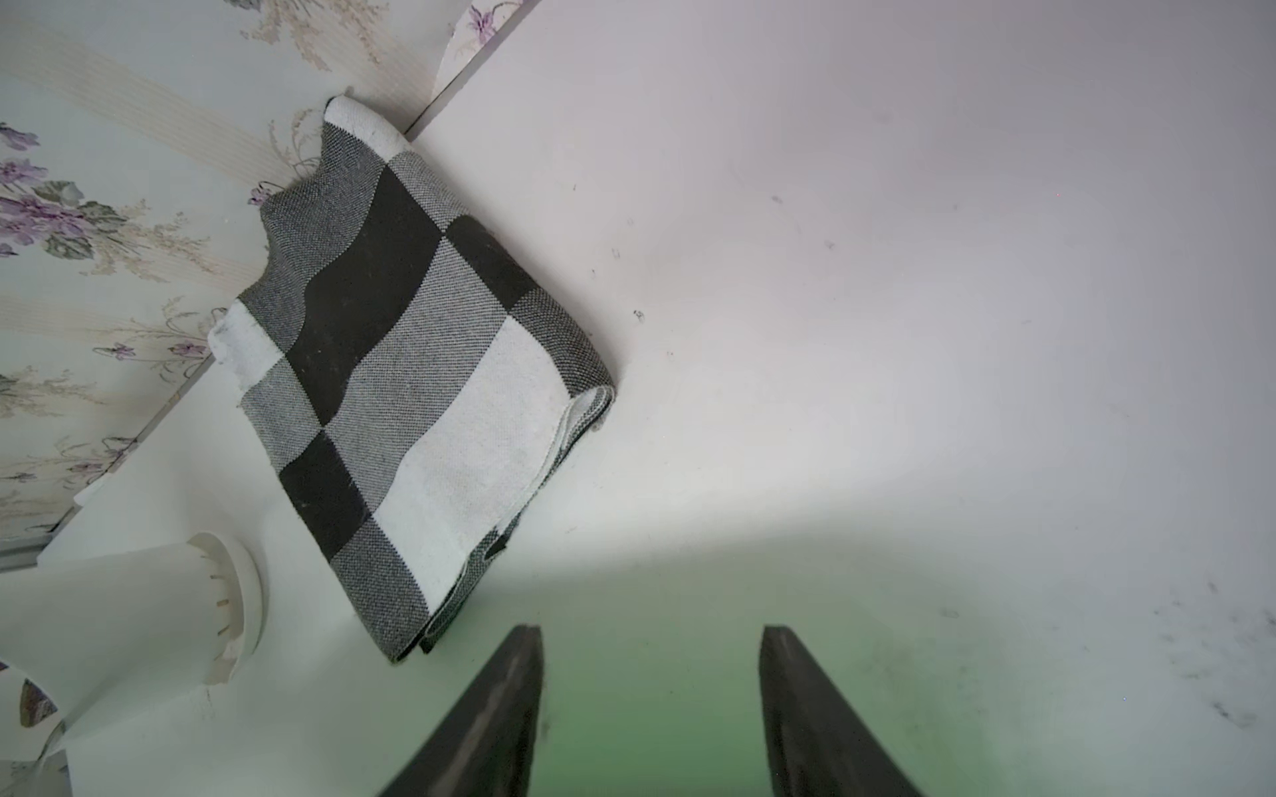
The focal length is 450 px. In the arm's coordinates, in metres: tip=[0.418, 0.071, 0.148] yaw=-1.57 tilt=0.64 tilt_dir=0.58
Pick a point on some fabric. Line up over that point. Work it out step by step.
Fabric: at (427, 383)
Going straight down, the gripper lands at: (745, 524)
Error right in the picture ≈ -0.189 m
Error up in the picture ≈ 0.068 m
Picture right, in the arm's axes = (cos(yaw), sin(yaw)) = (cos(-1.57), sin(-1.57)) = (0.001, -1.000)
Picture up, in the arm's axes = (-sin(yaw), cos(yaw)) = (1.000, 0.001)
Move = error right · picture right + error up · picture up = -0.189 · (0.001, -1.000) + 0.068 · (1.000, 0.001) = (0.068, 0.189) m
New position = tip + move = (0.418, 0.071) + (0.068, 0.189) = (0.486, 0.260) m
Length of the move = √(0.068² + 0.189²) = 0.201 m
Lined up before moving (within 0.02 m)? 0.201 ≥ 0.02, so no
